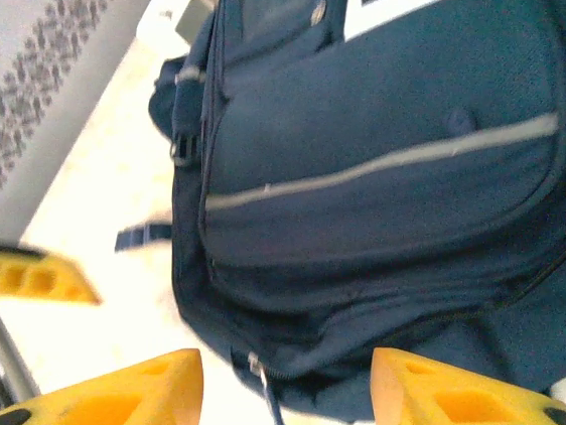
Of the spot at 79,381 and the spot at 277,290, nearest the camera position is the spot at 277,290.
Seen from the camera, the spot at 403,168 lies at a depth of 22 centimetres.
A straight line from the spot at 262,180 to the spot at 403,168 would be 10 centimetres long.
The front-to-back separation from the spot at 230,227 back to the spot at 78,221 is 24 centimetres.
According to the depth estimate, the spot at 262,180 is 28 centimetres from the camera.
